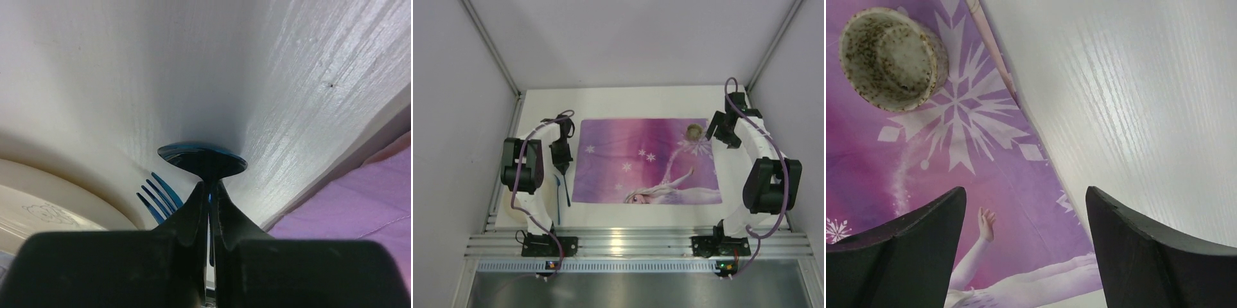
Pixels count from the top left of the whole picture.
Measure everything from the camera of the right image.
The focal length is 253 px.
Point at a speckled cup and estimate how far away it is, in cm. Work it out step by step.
Pixel: (890, 57)
Edge pixels: (856, 91), (923, 24)
Apparent size = sqrt((923 - 856)**2 + (91 - 24)**2) = 95 px
Physical size ~ 7.3 cm
Depth = focal length * physical size / apparent size = 253 * 7.3 / 95 = 19.4 cm
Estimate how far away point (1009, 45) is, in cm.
21.0
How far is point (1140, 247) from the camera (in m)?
0.08
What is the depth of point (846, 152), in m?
0.25
